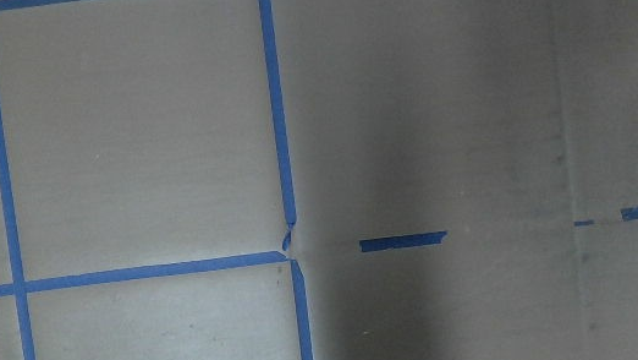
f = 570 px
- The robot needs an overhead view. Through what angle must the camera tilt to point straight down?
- 1°.
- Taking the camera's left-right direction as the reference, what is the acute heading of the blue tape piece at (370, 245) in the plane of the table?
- 7°.
